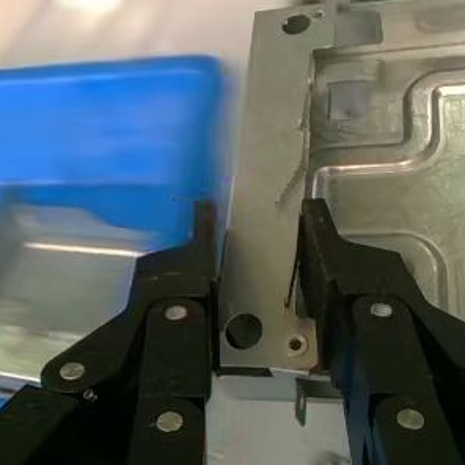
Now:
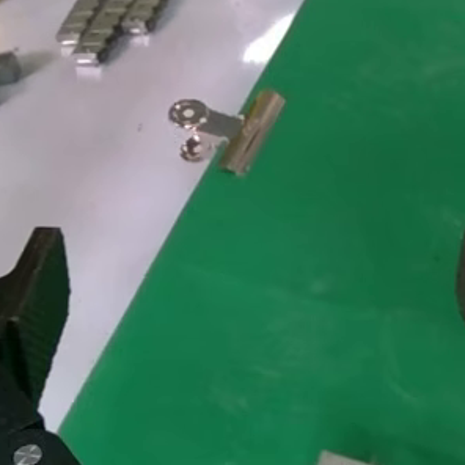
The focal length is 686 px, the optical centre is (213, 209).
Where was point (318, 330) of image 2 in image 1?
out of view
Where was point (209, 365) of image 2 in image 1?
out of view
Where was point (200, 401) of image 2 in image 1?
out of view
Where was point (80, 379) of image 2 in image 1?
out of view
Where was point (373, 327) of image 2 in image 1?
out of view
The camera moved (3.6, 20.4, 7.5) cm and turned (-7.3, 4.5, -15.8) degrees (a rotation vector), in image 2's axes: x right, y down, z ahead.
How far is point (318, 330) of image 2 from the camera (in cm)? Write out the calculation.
In image 1: out of view, so can't triangulate
Depth ≈ 32.2 cm
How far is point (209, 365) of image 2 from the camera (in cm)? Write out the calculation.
In image 1: out of view, so can't triangulate
Depth ≈ 31.7 cm
